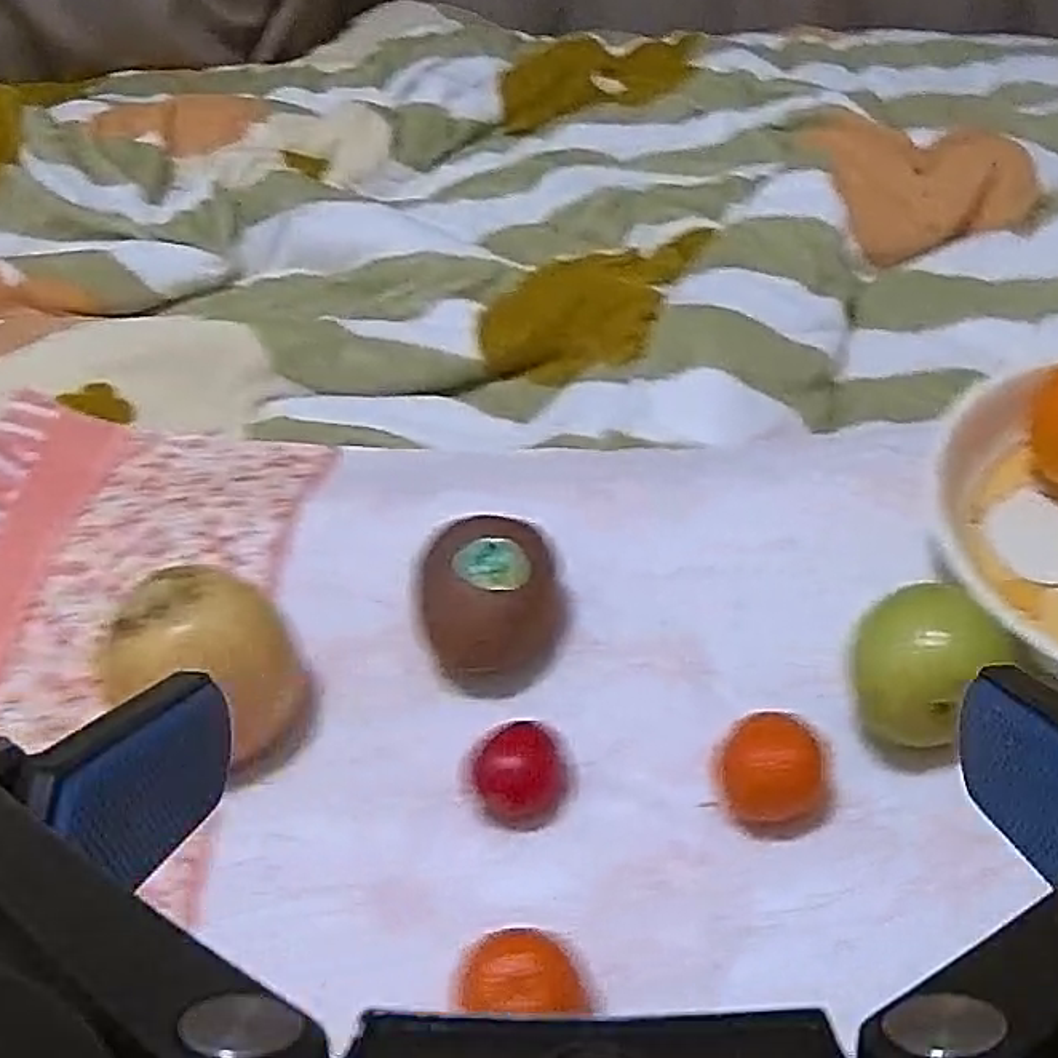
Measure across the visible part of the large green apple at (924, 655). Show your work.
True size ≈ 5.4 cm
Edges: (868, 731), (968, 597)
Size in pixels = √((968 − 868)² + (731 − 597)²) = 167 px
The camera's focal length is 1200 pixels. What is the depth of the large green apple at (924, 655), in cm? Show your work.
Distance from the camera = focal length × true size ÷ size in pixels = 1200 × 5.4 ÷ 167 = 38.8 cm
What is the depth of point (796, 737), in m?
0.358
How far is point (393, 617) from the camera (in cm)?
45.1
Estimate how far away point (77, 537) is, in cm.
49.8
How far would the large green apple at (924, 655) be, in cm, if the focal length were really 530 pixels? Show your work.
Distance from the camera = focal length × true size ÷ size in pixels = 530 × 5.4 ÷ 167 = 17.1 cm
